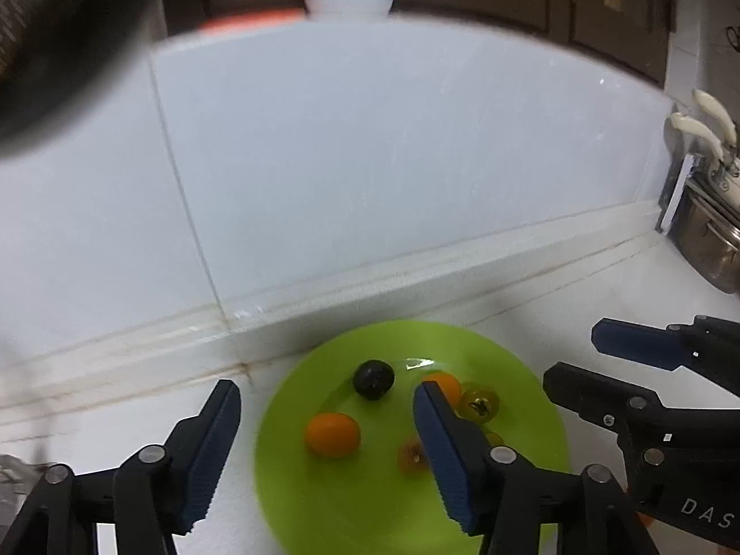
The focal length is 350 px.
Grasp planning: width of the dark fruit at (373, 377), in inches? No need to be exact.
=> 1 inch
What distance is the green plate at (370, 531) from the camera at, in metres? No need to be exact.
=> 0.18 metres
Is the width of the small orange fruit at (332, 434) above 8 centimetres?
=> no
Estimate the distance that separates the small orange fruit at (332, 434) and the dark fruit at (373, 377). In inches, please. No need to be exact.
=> 2 inches
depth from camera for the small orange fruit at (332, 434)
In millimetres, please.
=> 209 millimetres
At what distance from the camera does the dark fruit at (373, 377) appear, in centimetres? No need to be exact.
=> 24 centimetres
